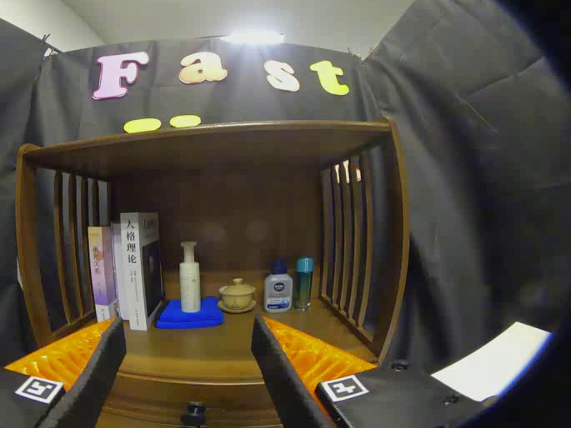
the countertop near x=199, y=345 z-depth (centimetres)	39
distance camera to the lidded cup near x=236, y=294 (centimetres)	53
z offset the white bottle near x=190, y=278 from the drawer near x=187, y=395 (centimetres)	24
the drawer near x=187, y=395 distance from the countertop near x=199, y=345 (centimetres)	12
